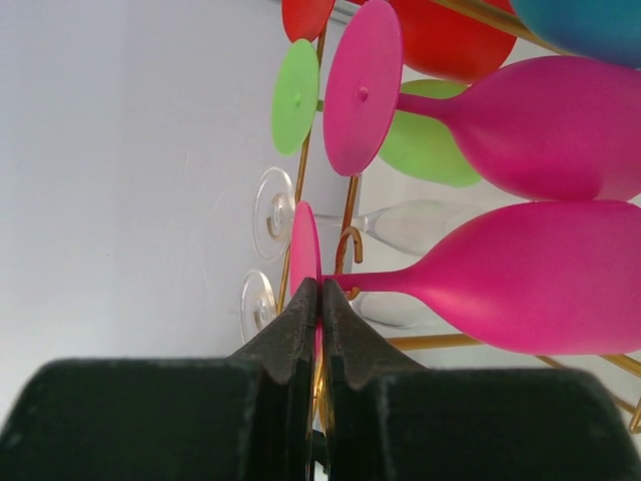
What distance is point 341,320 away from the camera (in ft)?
0.33

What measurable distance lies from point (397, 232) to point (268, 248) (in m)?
0.12

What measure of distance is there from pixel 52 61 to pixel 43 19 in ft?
0.19

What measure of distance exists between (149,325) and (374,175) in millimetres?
498

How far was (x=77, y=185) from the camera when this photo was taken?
2.031ft

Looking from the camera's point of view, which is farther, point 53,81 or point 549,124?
point 53,81

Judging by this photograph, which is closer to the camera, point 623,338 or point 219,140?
point 623,338

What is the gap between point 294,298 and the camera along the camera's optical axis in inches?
4.72

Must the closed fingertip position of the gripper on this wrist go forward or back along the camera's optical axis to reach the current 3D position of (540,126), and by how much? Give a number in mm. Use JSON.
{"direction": "forward", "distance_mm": 33}

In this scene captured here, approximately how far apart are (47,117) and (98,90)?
0.09 metres

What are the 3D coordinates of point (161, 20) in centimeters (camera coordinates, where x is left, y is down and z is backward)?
(26.6, -36.0, -63.5)

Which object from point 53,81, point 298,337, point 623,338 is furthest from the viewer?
point 53,81

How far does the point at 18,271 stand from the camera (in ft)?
1.97

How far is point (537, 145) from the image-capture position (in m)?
0.18

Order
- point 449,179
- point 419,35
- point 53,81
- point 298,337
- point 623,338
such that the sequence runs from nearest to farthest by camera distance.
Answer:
point 298,337
point 623,338
point 419,35
point 449,179
point 53,81

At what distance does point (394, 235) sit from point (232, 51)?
0.54m

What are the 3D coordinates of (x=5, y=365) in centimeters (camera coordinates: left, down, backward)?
(50.3, 19.7, -61.3)

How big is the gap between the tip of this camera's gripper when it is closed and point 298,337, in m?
0.06

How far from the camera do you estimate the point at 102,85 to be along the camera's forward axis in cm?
61.3

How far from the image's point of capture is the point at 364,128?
0.572 ft

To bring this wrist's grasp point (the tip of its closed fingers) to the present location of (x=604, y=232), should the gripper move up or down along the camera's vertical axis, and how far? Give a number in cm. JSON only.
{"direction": "up", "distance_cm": 2.0}

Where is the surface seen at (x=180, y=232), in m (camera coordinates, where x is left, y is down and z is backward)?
(0.258, -0.013, -0.704)

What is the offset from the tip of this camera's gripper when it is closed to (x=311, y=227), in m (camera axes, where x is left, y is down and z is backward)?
(0.003, -0.022, -0.012)

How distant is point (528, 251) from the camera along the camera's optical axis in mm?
171

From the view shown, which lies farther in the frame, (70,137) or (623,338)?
(70,137)

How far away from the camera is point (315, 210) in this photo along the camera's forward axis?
820 millimetres

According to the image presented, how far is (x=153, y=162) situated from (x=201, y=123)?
10.8 cm
